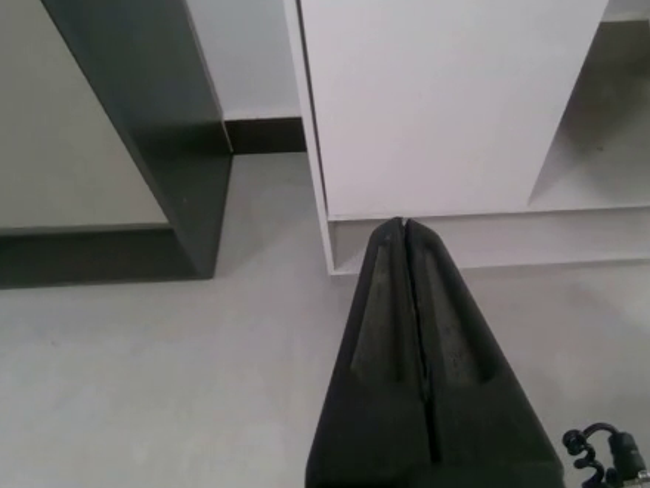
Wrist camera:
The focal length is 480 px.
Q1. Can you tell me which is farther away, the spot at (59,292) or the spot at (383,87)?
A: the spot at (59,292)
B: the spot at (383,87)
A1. A

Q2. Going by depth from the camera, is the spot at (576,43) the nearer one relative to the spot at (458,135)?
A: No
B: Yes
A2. B

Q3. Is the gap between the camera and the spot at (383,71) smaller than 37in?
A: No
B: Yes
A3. B

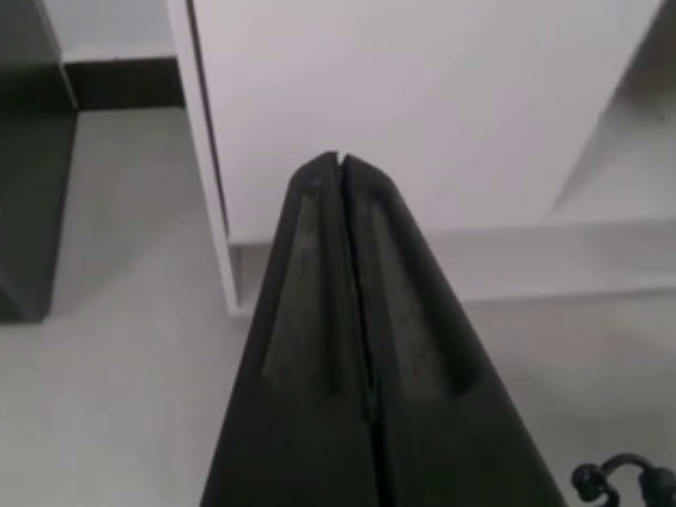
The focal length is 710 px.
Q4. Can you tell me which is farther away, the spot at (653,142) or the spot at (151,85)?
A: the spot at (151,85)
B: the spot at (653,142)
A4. A

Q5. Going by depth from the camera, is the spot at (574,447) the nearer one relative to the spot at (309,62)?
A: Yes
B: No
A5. B

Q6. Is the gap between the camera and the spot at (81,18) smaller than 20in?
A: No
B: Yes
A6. A

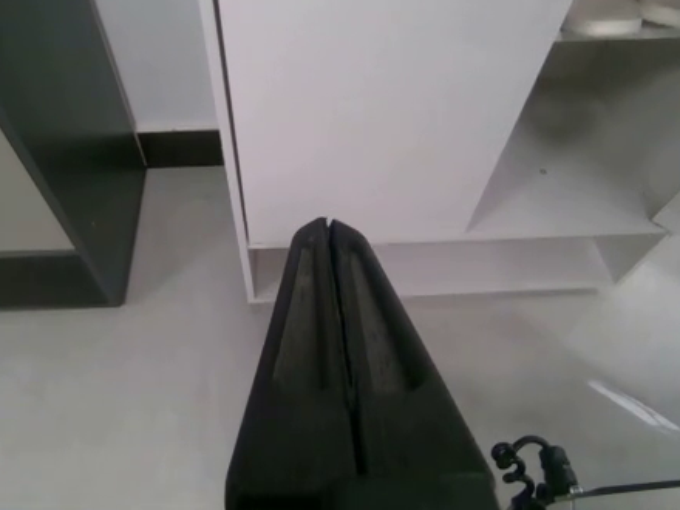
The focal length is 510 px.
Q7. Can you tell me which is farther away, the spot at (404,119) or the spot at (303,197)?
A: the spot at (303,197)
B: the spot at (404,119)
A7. A

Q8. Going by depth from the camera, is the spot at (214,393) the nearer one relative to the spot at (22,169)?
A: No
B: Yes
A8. A

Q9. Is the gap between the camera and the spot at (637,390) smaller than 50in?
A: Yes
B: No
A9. A

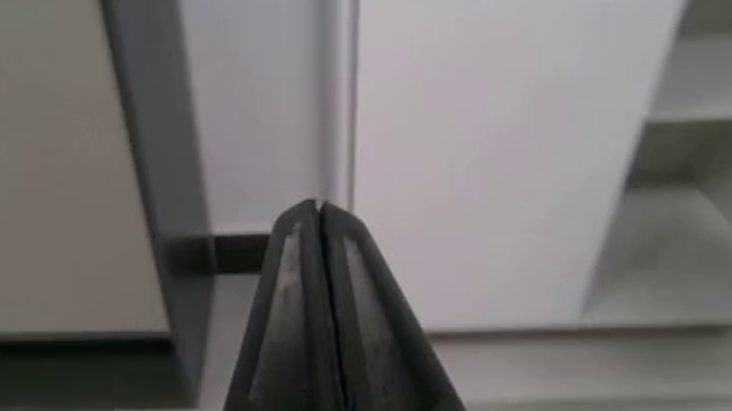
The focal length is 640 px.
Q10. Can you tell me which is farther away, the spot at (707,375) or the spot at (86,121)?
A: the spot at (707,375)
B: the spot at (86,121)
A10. A

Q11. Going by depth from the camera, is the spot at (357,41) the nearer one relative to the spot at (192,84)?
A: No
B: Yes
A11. B

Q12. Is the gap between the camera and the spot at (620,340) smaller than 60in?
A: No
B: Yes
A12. B

